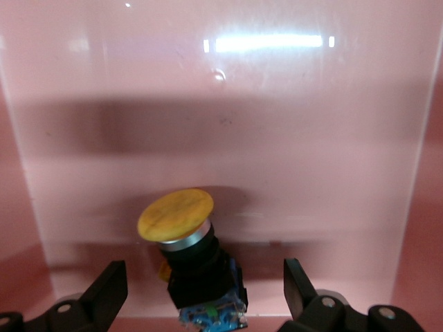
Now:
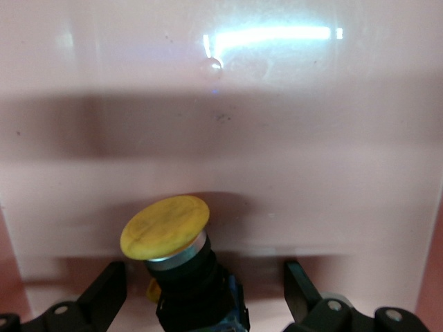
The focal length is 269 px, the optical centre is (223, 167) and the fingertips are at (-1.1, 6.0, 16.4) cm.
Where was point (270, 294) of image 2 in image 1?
[266, 276]
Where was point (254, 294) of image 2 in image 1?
[251, 275]
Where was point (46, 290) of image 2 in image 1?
[68, 274]
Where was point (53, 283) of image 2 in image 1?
[74, 267]
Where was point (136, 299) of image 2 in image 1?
[147, 280]
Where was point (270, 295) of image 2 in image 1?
[266, 277]
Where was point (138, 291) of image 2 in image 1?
[149, 273]
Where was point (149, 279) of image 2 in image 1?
[161, 260]
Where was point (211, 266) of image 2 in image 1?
[214, 249]
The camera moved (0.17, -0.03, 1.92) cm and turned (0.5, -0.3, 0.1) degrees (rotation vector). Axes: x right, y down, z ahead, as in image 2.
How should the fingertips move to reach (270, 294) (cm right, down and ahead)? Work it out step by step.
In image 1: (266, 276)
Lens distortion: small
Without the rotation = (266, 276) rotated by (-0.5, 0.3, -0.1) degrees = (268, 279)
Shift in y = 279 - 294 = -15 px
Pixels from centre = 279 - 167 = 112 px
Depth = (focal length * move down - pixels from centre * move ahead) / shift = (269 * (-0.03) - 112 * 1.92) / (-15) = (-8.07 - 215.04) / (-15) = -223.11 / (-15) = 14.9 cm
Right of the camera = (x - centre x) * depth / focal length = (270 - 223) * 14.9 / 269 = 2.6 cm
Down from the camera = (y - centre y) * depth / focal length = (294 - 167) * 14.9 / 269 = 7.0 cm
From the fingertips = (right, down, depth) - fingertips = (2.6, 7.0, 14.9) - (-1.1, 6.0, 16.4) = (3.7, 1.0, -1.5) cm
Would closing now pinch that exact spot? maybe
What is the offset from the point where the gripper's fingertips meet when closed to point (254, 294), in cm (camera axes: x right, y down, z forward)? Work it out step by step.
In image 1: (251, 275)
Lens distortion: small
Without the rotation = (251, 275) rotated by (-0.5, 0.3, -0.1) degrees = (253, 278)
Shift in y = 278 - 294 = -16 px
Pixels from centre = 278 - 167 = 111 px
Depth = (focal length * move down - pixels from centre * move ahead) / shift = (269 * (-0.03) - 111 * 1.92) / (-16) = (-8.07 - 213.12) / (-16) = -221.19 / (-16) = 13.8 cm
Right of the camera = (x - centre x) * depth / focal length = (254 - 223) * 13.8 / 269 = 1.6 cm
Down from the camera = (y - centre y) * depth / focal length = (294 - 167) * 13.8 / 269 = 6.5 cm
From the fingertips = (right, down, depth) - fingertips = (1.6, 6.5, 13.8) - (-1.1, 6.0, 16.4) = (2.7, 0.5, -2.6) cm
Would closing now pinch that exact spot? maybe
